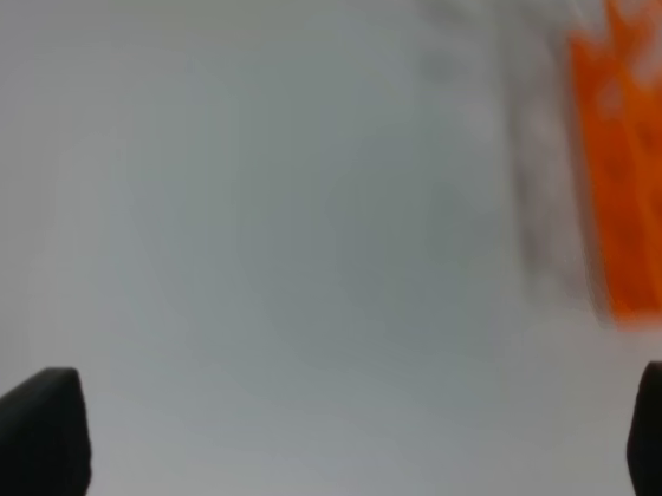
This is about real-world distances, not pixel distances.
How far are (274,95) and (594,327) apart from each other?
0.612 feet

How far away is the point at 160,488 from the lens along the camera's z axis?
0.981 ft

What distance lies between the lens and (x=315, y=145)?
1.131ft

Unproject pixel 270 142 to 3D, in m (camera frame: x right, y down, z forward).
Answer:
(-0.029, -0.051, 0.344)

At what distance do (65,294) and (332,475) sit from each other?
140 millimetres

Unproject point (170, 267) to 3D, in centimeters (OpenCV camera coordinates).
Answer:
(-7.2, 0.9, 32.4)

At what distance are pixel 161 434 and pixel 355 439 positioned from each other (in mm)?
82

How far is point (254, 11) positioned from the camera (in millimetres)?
363

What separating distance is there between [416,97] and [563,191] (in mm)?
85

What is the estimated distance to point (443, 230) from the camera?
336 mm

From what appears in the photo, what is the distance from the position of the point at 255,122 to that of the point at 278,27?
0.053m

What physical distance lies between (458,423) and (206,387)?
11.0cm

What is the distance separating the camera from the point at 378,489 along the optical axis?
305 millimetres

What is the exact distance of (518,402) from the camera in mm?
317

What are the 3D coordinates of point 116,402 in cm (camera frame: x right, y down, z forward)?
(-9.1, 6.5, 30.7)

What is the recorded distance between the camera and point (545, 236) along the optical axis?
338 millimetres

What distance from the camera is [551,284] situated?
332 mm

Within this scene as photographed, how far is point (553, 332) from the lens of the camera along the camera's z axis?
1.071 feet
